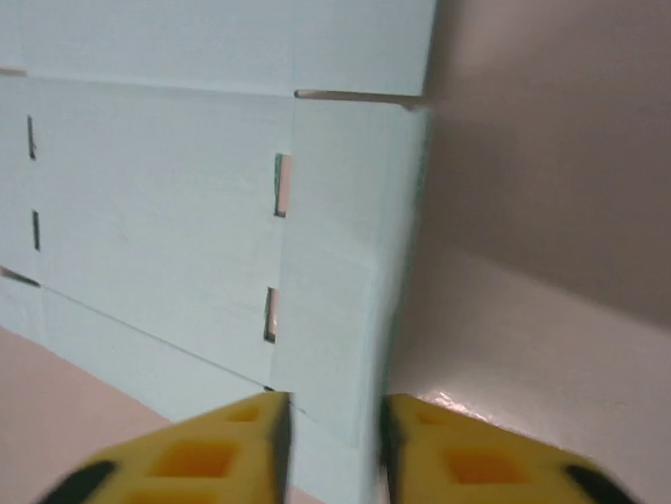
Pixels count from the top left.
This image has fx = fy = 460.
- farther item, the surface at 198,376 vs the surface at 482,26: The surface at 198,376
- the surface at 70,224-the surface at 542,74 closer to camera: The surface at 542,74
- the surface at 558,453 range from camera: 7 cm
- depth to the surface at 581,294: 11 cm
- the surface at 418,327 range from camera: 14 cm
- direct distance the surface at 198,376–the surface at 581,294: 14 cm
